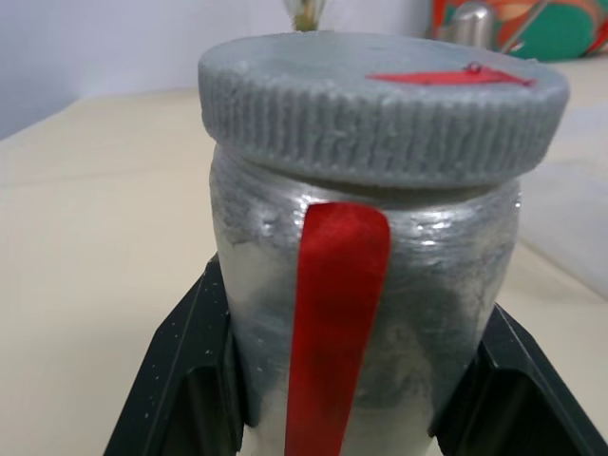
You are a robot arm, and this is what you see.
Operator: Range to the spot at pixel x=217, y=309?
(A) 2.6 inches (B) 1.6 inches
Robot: A
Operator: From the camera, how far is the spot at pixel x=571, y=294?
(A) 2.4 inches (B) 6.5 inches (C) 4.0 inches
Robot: B
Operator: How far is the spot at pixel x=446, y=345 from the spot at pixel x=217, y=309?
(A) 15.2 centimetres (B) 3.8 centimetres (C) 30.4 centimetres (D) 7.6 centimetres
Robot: B
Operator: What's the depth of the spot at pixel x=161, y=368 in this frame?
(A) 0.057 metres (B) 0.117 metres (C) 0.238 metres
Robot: A
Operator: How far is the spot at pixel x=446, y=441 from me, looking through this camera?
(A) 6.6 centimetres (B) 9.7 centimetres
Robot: A
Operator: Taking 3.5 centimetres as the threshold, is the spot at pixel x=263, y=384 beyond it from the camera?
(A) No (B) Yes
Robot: B
